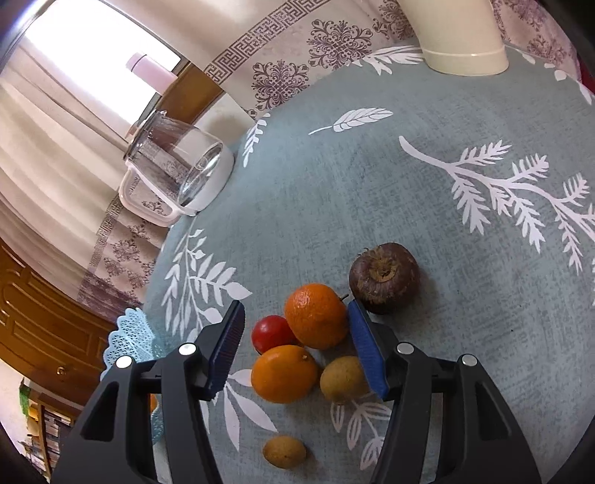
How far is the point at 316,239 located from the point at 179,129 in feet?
1.064

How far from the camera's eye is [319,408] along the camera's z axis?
11.6 cm

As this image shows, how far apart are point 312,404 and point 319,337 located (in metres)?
0.051

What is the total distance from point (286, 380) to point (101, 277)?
52.55 inches

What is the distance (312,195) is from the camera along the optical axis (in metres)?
0.209

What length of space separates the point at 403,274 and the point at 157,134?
0.401 meters

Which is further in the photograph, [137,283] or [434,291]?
[137,283]

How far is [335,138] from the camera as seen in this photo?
228mm

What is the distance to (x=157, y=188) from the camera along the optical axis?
1.124ft

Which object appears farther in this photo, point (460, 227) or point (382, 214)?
point (382, 214)

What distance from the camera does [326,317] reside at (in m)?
0.116

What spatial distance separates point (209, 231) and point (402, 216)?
0.861 ft

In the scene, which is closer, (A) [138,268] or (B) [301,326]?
(B) [301,326]

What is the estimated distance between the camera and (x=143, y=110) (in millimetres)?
553

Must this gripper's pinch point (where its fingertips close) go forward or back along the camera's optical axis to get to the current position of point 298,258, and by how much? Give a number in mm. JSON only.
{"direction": "forward", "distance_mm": 57}

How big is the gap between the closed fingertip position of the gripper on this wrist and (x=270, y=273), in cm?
7.4

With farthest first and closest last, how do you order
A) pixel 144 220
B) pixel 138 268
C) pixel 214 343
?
1. pixel 138 268
2. pixel 144 220
3. pixel 214 343

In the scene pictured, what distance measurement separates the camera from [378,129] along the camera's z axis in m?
0.192

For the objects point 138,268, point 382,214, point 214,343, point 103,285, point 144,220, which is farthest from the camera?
point 103,285

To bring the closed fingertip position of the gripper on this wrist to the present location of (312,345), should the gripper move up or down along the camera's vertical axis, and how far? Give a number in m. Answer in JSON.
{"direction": "down", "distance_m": 0.020}

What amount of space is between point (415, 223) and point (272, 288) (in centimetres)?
12.4

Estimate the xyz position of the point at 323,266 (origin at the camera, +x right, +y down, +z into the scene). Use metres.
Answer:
(0.020, 0.015, 0.168)

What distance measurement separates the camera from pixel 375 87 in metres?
0.233

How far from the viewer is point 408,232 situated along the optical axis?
0.135 m

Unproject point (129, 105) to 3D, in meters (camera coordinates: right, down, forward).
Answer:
(-0.570, -0.480, 0.519)

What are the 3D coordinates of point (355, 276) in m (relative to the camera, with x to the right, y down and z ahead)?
(0.033, 0.017, 0.122)

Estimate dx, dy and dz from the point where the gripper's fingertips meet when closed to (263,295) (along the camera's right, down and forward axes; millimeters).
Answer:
(-29, 6, 63)
